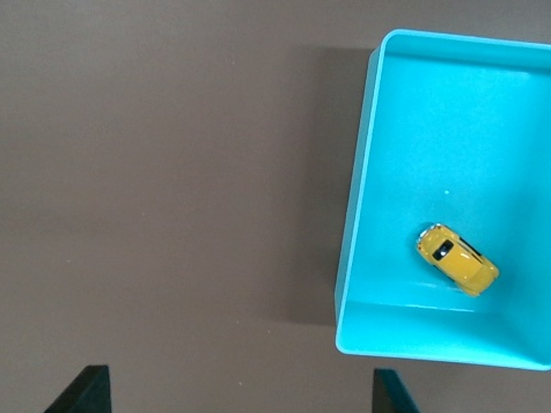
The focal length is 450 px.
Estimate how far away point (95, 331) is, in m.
0.579
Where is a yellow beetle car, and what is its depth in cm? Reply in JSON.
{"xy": [440, 245], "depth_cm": 50.7}
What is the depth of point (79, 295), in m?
0.565
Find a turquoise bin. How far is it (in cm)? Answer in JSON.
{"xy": [494, 139], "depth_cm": 50.2}
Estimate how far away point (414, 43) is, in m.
0.414
